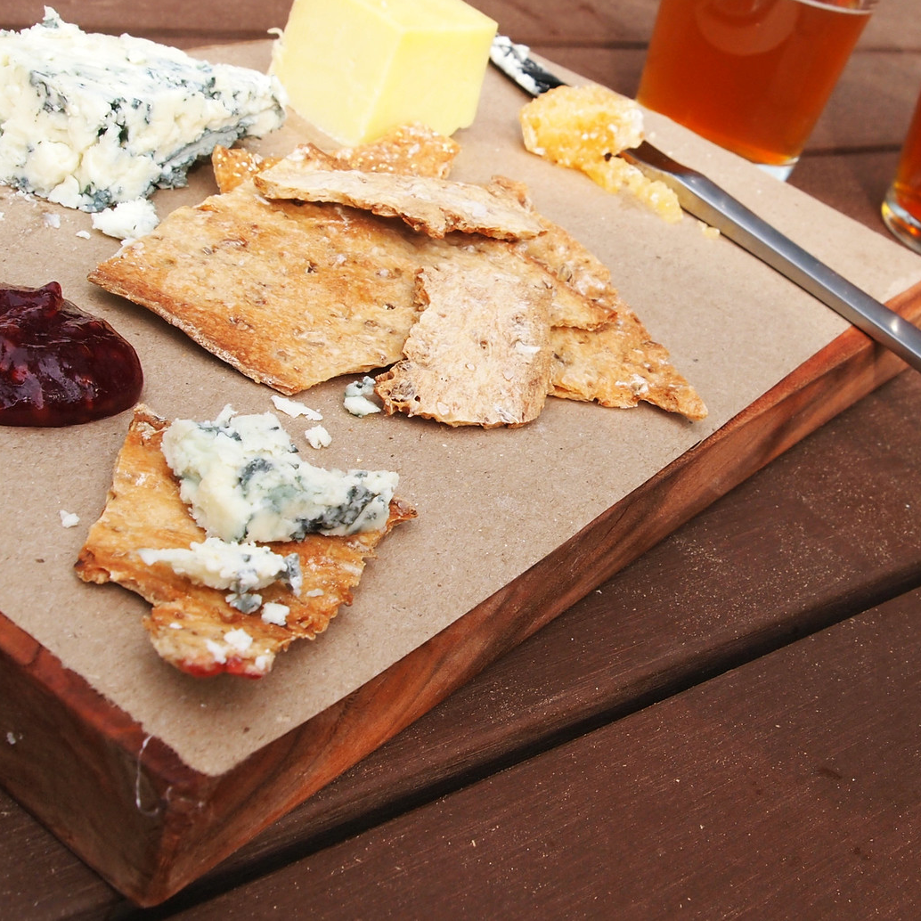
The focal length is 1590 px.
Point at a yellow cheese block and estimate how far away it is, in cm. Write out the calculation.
Position in the image: (381, 52)
Edge pixels: (276, 42), (484, 66)
Size in the image = √((484 − 276)² + (66 − 42)²) = 209 px
Actual size ≈ 5.8 cm
Depth = focal length × actual size / size in the image = 1590 × 5.8 / 209 = 44.1 cm
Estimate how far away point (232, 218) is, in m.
0.38
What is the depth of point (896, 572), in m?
0.38
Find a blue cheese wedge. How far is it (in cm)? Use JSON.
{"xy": [101, 111], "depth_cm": 37.7}
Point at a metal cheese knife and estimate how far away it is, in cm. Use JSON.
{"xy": [814, 277], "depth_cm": 43.8}
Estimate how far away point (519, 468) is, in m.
0.34
